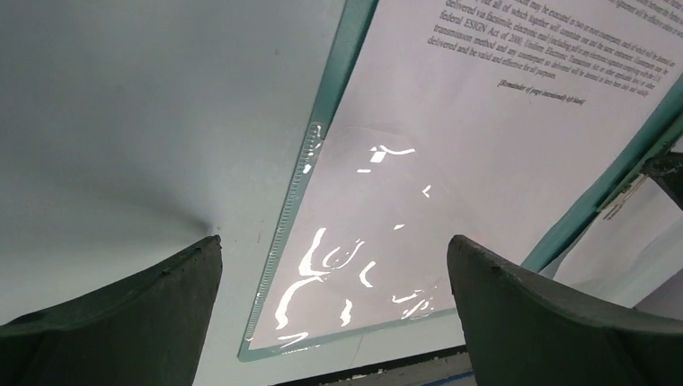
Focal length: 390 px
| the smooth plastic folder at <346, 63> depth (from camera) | 128 millimeters. |
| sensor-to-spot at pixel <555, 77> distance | 177 millimeters. |
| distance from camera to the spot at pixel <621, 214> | 332 millimeters. |
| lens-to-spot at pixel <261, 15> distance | 107 millimeters. |
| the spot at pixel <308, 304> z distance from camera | 219 millimeters. |
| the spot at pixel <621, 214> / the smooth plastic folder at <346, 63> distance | 320 millimeters. |
